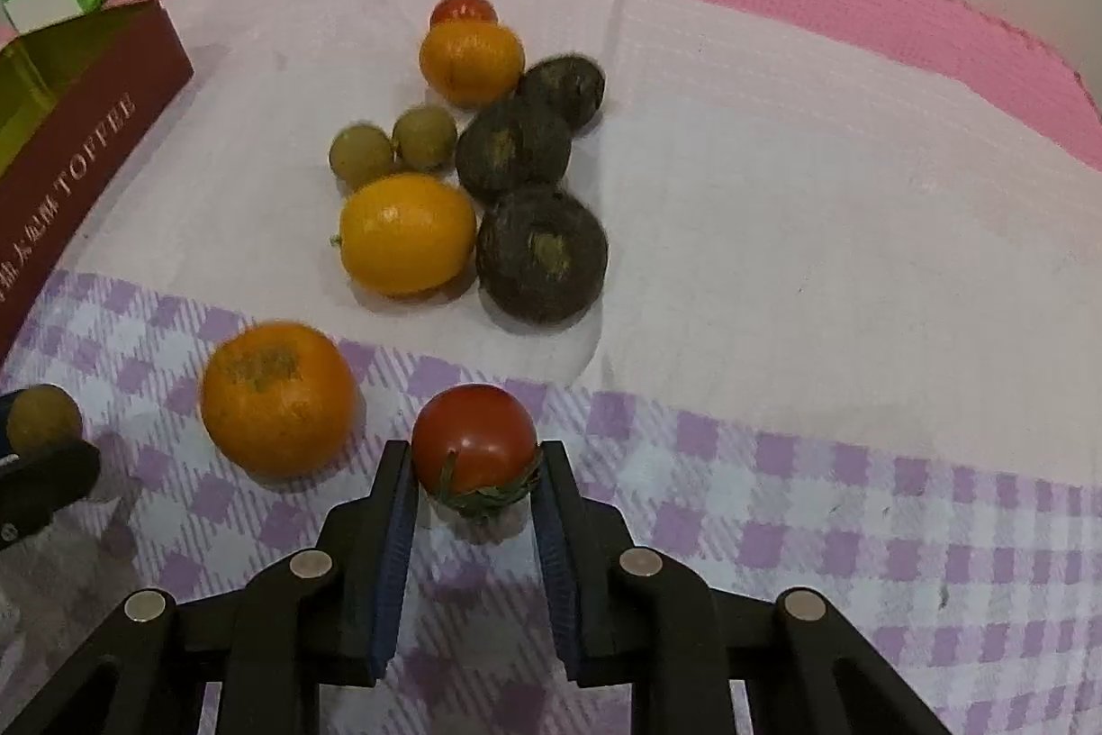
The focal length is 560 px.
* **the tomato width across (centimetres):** 2.7
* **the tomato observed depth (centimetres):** 10.9
